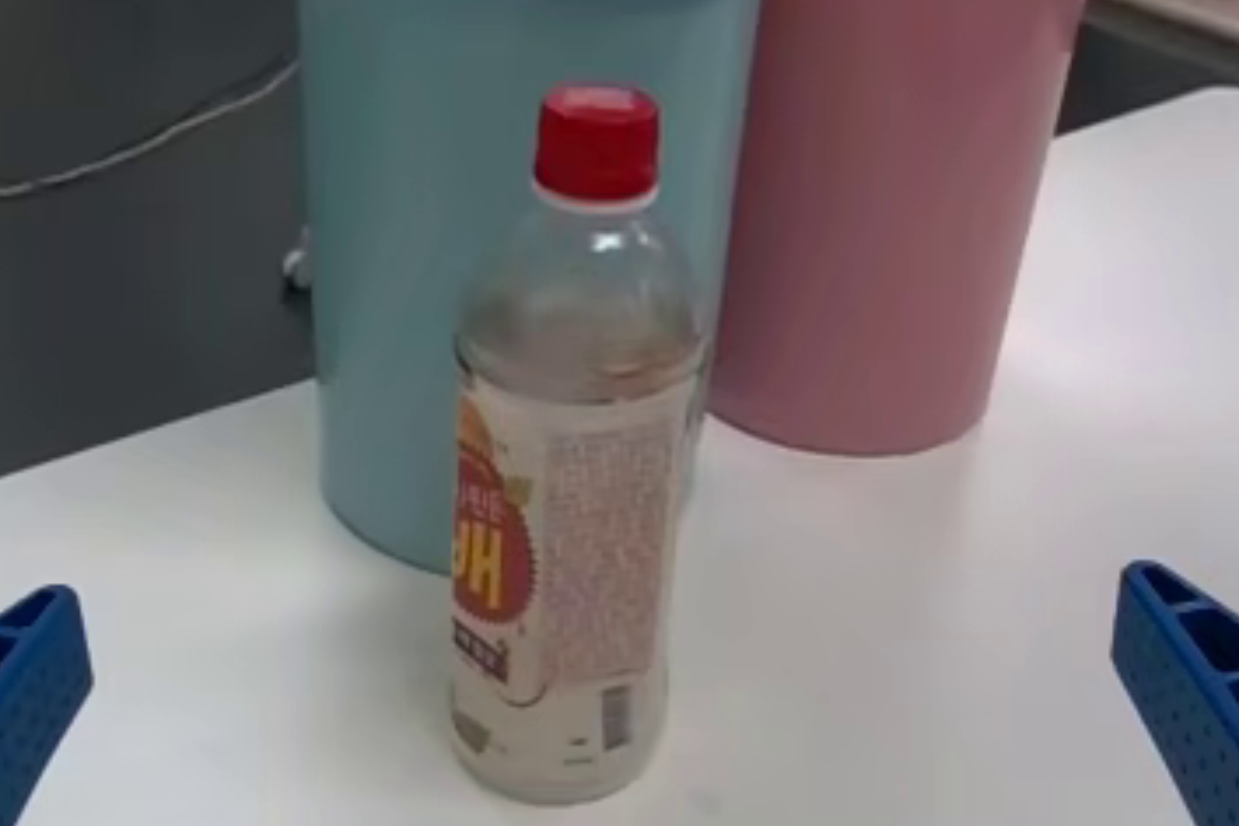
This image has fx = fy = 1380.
Does the bottle located at <572, 467> stretch wider than 4 centimetres? Reply YES or NO.

YES

From this vantage point, how far off is the blue bin located at <481, 152> in centimetres?

41.4 centimetres

distance camera the pink bin located at <908, 138>
Report lengths in centimetres.

51.2 centimetres

